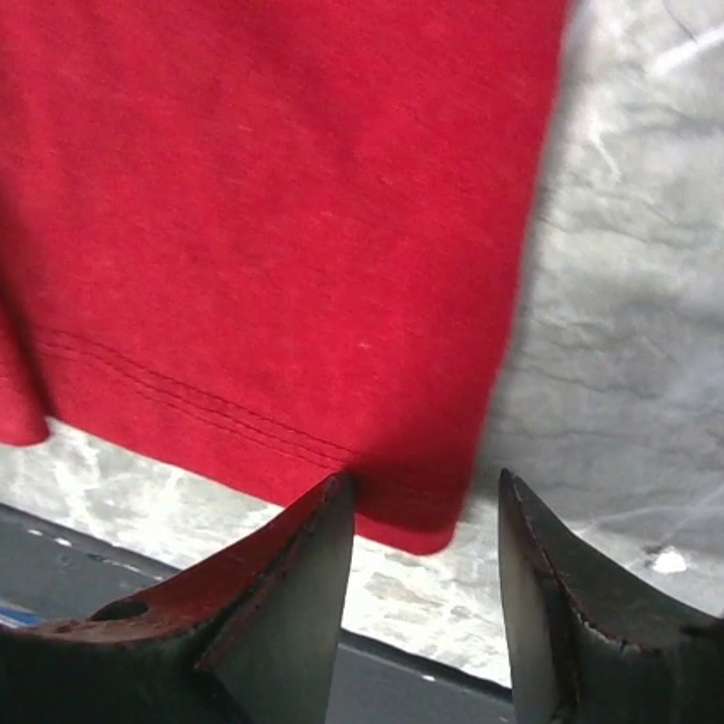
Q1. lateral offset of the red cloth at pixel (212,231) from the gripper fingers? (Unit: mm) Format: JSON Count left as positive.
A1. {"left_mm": 39}

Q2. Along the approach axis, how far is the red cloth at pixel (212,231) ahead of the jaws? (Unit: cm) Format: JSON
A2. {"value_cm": 2.5}

